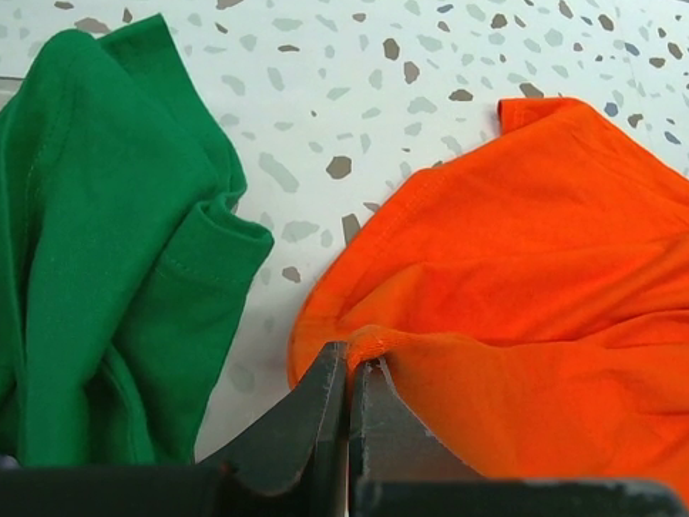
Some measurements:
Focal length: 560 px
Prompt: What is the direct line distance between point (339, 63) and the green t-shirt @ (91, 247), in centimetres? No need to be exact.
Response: About 26 cm

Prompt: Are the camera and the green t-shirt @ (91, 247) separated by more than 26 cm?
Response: No

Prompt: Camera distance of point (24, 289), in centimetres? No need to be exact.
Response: About 19 cm

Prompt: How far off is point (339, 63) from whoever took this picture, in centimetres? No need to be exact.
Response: About 38 cm

